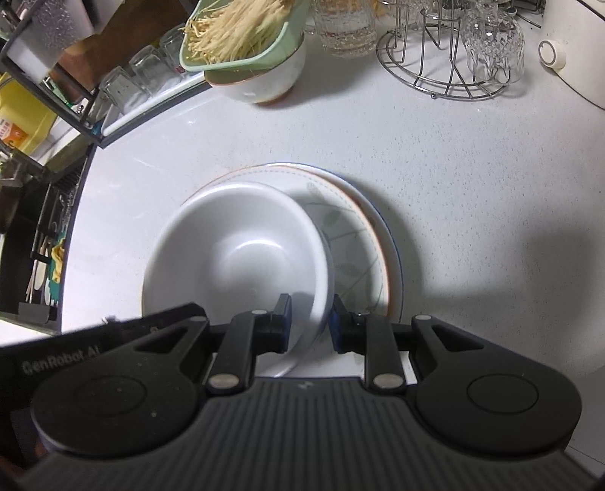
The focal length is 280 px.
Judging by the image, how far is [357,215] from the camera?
170 mm

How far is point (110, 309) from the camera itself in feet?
0.871

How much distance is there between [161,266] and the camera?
154mm

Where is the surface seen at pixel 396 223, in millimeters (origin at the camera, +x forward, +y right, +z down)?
(215, 72, -6)

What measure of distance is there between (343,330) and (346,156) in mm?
186

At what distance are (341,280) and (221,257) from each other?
0.260 feet

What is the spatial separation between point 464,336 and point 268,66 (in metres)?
0.251

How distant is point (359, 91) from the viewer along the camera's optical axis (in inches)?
10.80

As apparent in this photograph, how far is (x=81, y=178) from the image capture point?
397 millimetres

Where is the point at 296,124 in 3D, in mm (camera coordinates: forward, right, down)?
(280, -10, -112)

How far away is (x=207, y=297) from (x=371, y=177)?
0.164 metres

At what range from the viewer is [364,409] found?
0.046 m

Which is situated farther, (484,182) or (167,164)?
(167,164)

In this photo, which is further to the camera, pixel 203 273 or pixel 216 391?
pixel 203 273

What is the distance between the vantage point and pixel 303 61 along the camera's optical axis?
25.7 centimetres

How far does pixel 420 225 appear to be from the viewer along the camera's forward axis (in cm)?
20.9
